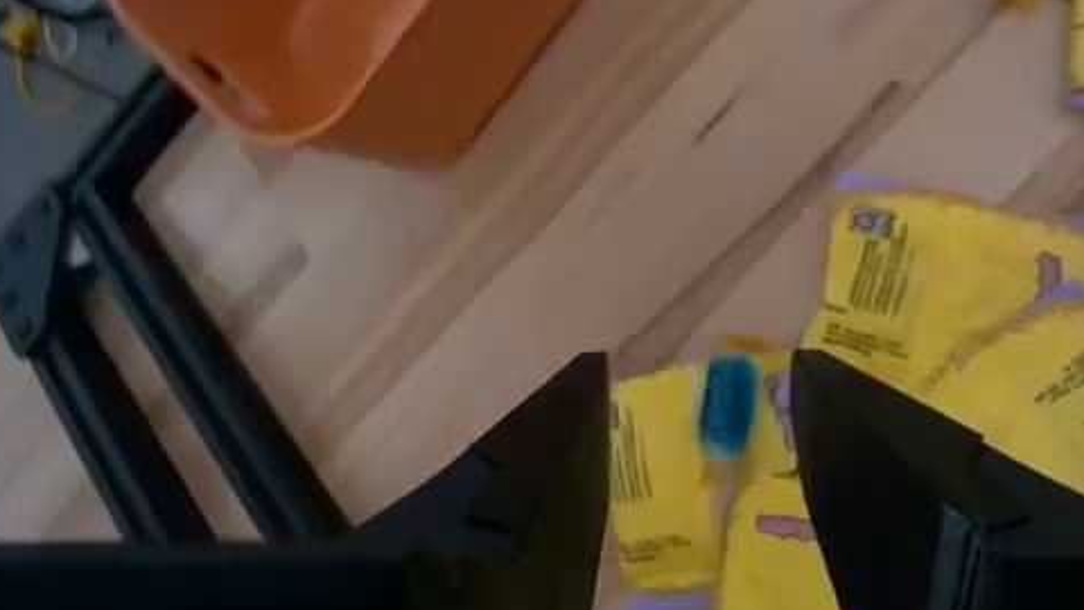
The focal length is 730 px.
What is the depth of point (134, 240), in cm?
32.8
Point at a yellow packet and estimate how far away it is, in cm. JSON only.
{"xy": [660, 493], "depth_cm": 23.3}
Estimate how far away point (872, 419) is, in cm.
8.0
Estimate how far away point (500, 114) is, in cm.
29.3
